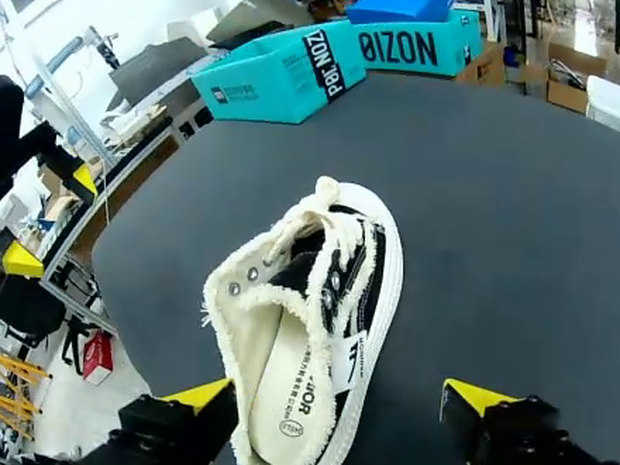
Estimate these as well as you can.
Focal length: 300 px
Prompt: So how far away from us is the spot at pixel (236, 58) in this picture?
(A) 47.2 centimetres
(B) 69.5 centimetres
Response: B

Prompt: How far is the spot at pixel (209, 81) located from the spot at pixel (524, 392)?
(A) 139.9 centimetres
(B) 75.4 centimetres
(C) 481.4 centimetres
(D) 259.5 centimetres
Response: B

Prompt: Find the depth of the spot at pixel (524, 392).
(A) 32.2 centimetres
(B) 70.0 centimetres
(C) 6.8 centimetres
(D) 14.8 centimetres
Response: D

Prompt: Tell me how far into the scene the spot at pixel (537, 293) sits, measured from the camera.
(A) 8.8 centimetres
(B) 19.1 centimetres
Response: B

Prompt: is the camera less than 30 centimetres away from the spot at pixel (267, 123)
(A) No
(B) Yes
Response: A

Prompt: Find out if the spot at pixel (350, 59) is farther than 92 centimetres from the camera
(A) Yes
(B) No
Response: B

